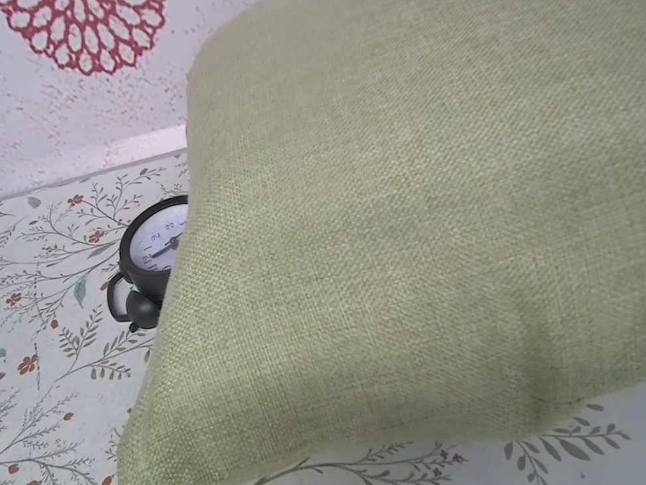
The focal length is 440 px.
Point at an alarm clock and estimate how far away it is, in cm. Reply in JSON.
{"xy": [154, 234], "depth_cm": 36.7}
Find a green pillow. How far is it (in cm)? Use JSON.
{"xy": [545, 144], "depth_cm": 17.7}
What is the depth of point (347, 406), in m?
0.19
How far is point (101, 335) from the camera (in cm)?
35.6
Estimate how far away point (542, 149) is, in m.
0.18
